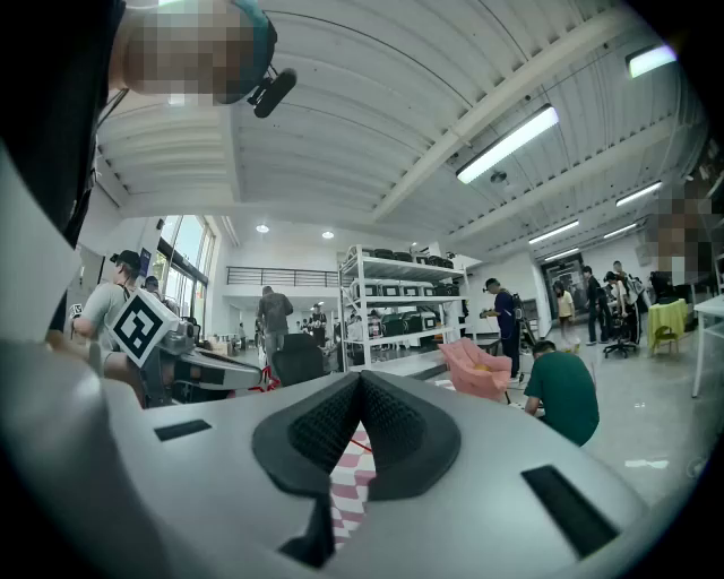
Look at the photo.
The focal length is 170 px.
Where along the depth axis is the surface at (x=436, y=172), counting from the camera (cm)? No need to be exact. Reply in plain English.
The surface at (x=436, y=172) lies at roughly 180cm from the camera.
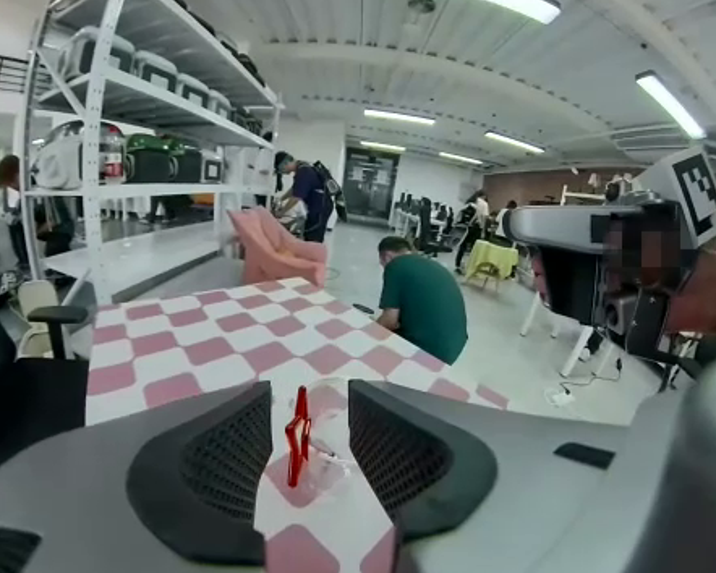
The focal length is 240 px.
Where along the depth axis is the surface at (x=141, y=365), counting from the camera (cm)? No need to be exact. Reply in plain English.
The surface at (x=141, y=365) lies at roughly 31cm from the camera.
